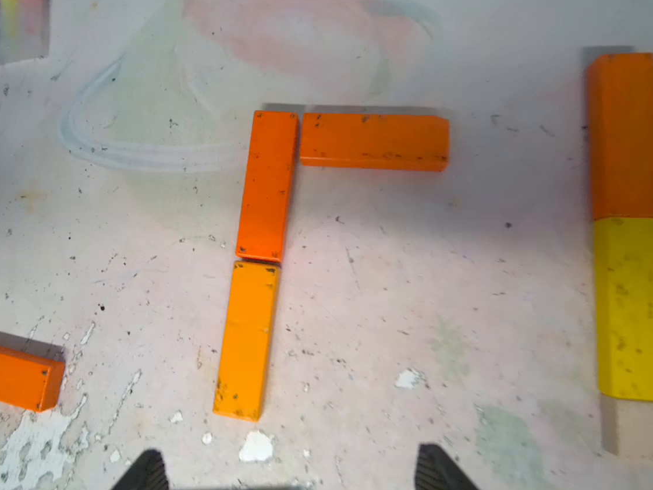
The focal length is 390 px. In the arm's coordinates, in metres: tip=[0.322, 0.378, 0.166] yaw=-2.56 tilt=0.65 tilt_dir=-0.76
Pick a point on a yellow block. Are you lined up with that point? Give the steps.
Yellow block: at (631, 242)
Going straight down, the gripper lands at: (325, 369)
Offset right in the image ≈ 0.167 m
Offset up in the image ≈ 0.068 m
Image right, in the arm's axes = (cos(yaw), sin(yaw)) = (cos(-2.56), sin(-2.56)) = (-0.836, -0.549)
Image up, in the arm's axes = (-sin(yaw), cos(yaw)) = (0.549, -0.836)
Move = offset right * image right + offset up * image up = 0.167 * (-0.836, -0.549) + 0.068 * (0.549, -0.836) = (-0.102, -0.149) m
Goal = tip + move = (0.322, 0.378) + (-0.102, -0.149) = (0.220, 0.229) m
Length of the move = sqrt((-0.102)^2 + (-0.149)^2) = 0.181 m
Lined up (within 0.02 m)? 0.181 >= 0.02, so no
